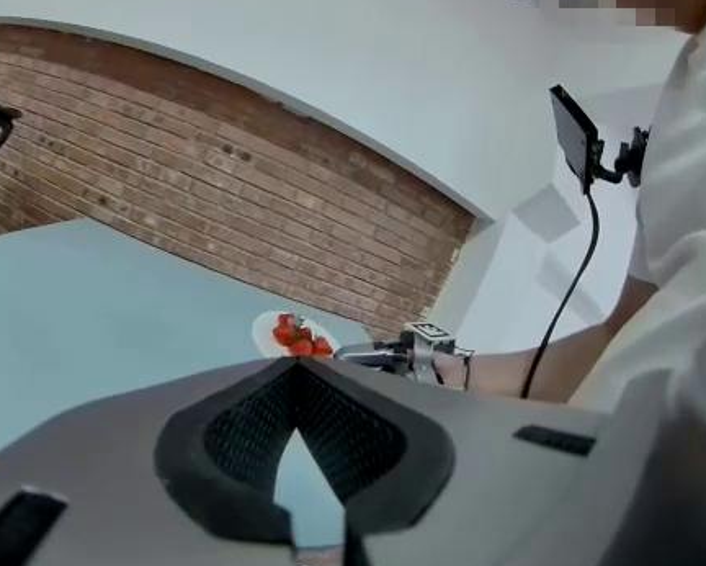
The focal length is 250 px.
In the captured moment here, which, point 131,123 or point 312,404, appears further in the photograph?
point 131,123

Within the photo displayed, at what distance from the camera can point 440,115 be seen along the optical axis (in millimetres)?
806

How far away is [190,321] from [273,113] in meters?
0.74

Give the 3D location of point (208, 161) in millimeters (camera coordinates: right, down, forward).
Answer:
(-494, -420, 690)

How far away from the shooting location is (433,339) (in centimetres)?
37.9

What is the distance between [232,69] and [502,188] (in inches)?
46.16

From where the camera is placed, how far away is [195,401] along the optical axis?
0.218ft

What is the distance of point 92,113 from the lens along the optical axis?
44.4 cm

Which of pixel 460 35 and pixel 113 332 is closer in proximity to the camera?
pixel 113 332

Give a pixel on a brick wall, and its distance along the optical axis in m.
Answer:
[182,161], 0.653 m

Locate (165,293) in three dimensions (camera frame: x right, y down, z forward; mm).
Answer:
(-478, 44, 529)

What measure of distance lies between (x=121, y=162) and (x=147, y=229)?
0.902ft

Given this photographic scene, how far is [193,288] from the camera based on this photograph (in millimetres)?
637

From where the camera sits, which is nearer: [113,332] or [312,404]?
[312,404]

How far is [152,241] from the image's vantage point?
0.70 metres

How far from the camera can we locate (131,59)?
430 mm

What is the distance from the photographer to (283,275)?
3.054 ft

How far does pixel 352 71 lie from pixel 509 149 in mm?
788
